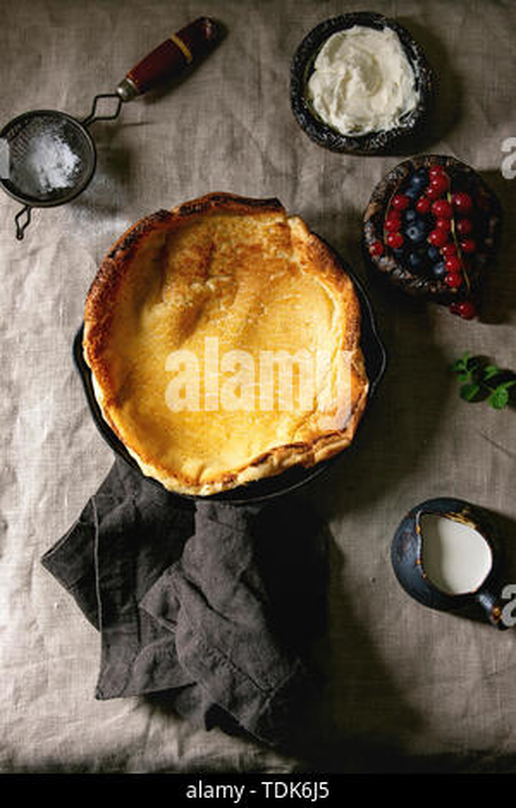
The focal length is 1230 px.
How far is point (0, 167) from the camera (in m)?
1.03
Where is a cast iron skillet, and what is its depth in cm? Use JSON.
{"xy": [267, 483], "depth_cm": 97.5}
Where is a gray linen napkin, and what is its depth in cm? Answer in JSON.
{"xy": [200, 602], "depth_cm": 98.8}
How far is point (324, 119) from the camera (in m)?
1.02
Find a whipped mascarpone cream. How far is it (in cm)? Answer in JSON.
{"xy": [362, 81], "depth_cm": 101.0}
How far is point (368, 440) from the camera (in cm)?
102.6
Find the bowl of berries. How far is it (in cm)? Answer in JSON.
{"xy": [434, 231], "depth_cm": 97.1}
